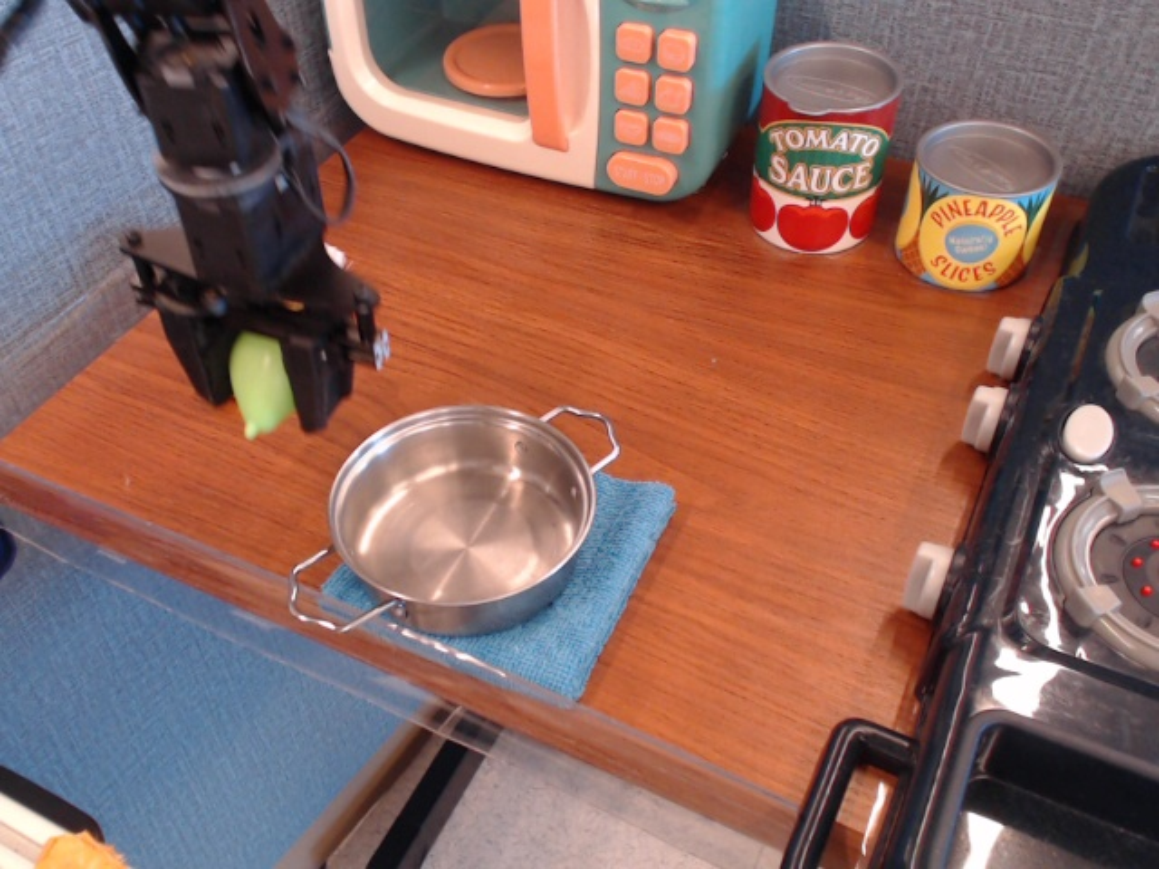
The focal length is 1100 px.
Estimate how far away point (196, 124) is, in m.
0.34
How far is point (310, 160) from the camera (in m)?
0.39
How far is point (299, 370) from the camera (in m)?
0.40
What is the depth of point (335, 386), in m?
0.43
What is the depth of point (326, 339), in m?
0.39
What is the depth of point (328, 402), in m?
0.41
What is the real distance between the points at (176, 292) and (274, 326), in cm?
3.9
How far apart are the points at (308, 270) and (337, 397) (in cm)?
5.9
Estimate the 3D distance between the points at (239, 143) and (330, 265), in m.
0.06
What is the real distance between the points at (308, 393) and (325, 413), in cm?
1.2
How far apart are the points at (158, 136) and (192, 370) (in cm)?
10.4
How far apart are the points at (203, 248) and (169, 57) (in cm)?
6.6
